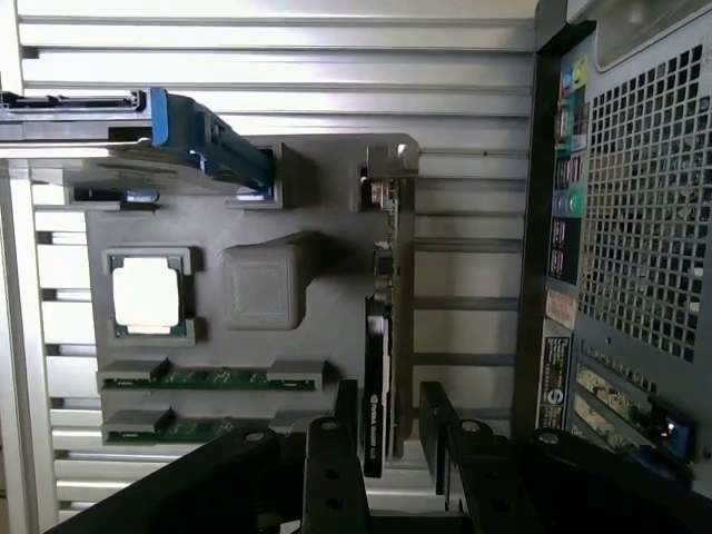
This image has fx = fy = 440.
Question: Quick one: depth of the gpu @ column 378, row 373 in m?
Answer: In this image, the depth of the gpu @ column 378, row 373 is roughly 0.22 metres.

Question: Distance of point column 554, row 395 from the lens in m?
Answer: The depth of point column 554, row 395 is 0.28 metres.

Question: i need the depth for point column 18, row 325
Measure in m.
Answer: From the viewpoint of this photo, point column 18, row 325 is 0.31 metres away.

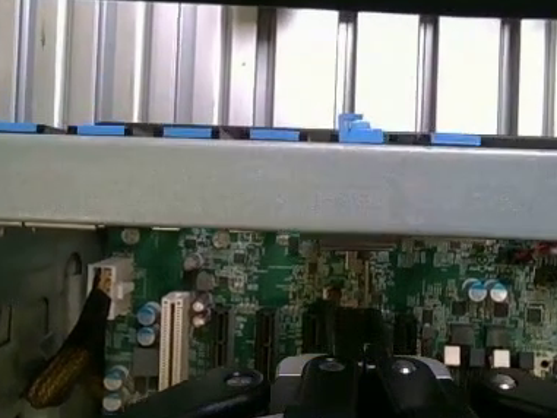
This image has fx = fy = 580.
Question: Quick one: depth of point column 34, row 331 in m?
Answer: In this image, the depth of point column 34, row 331 is roughly 0.22 metres.

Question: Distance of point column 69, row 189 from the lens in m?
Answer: The depth of point column 69, row 189 is 0.11 metres.

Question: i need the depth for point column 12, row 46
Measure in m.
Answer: From the viewpoint of this photo, point column 12, row 46 is 0.28 metres away.

